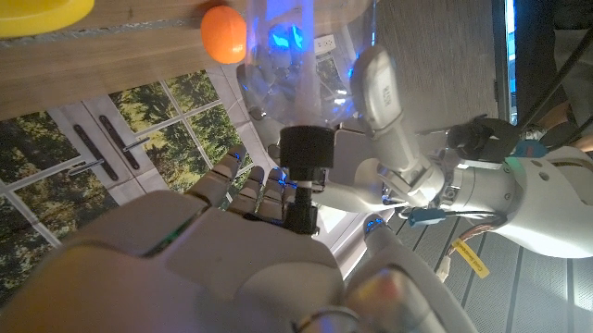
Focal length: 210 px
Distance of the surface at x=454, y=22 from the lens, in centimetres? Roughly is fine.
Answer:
About 116 cm.
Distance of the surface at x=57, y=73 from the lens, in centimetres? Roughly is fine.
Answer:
About 31 cm.
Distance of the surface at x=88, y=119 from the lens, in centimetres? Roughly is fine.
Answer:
About 44 cm.
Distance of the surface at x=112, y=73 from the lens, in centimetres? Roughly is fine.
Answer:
About 38 cm.
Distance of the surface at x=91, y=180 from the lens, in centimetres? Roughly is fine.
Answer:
About 44 cm.
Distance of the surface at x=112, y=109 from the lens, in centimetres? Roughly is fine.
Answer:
About 46 cm.
